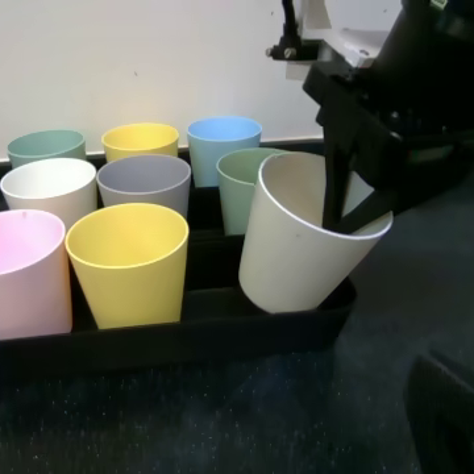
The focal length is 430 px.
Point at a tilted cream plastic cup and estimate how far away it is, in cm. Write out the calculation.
Pixel: (298, 257)
Edges: (253, 202), (345, 276)
Size in the image = √((345 − 253)² + (276 − 202)²) = 118 px
Physical size ≈ 6.8 cm
Distance from the camera = focal length × physical size / size in the image = 430 × 6.8 / 118 = 24.8 cm
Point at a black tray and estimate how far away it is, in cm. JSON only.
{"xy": [163, 339], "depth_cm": 26.4}
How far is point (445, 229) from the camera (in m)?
0.412
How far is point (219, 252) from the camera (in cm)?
32.9
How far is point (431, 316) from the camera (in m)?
0.311
